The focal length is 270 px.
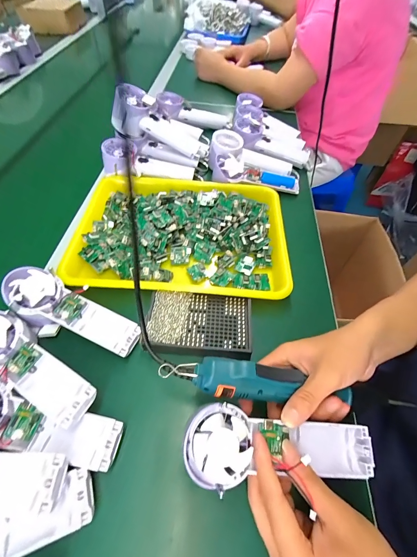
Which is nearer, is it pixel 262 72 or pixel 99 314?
pixel 99 314

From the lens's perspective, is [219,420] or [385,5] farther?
[385,5]

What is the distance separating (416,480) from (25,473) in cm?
40.6

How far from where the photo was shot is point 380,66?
74.5 cm

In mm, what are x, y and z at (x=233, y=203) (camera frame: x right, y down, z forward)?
(43, -127, 451)

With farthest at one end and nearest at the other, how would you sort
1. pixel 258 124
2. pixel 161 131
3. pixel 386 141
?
pixel 386 141, pixel 258 124, pixel 161 131

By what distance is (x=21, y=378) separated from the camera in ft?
0.932

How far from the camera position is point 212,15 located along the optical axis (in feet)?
3.366

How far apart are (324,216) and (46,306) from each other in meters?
0.933

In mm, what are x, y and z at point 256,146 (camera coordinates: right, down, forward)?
(103, -282, 569)

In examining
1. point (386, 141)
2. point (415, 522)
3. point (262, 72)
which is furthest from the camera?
point (386, 141)

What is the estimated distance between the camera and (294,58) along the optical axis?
65.1 cm

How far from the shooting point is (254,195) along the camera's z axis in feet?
1.641

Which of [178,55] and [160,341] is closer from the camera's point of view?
[160,341]

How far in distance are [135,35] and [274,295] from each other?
272.0 cm

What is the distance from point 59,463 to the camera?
0.232m

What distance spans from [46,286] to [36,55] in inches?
39.92

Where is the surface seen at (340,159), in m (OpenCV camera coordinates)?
(0.450, -0.404, 0.904)

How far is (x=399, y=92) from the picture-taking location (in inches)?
44.63

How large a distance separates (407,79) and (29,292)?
5.264 ft

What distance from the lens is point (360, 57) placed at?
2.261 feet

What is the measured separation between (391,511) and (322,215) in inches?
33.47

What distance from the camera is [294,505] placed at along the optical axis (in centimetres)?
24.2
